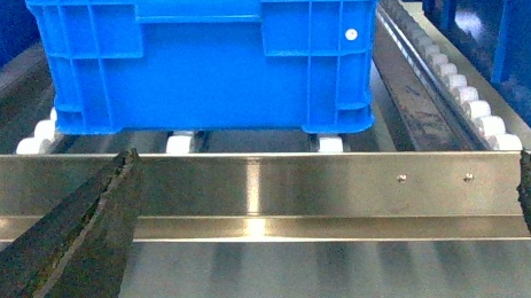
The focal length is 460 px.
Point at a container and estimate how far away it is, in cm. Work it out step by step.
Pixel: (202, 31)
Edges: (36, 18), (375, 16)
Size in the image = √((375 - 36)² + (18 - 16)²) = 339 px
Real size ≈ 29.6 cm
Distance = focal length · real size / size in the image = 460 · 29.6 / 339 = 40.2 cm
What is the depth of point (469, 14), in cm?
62.6
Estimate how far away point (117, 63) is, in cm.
41.3
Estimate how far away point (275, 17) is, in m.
0.389
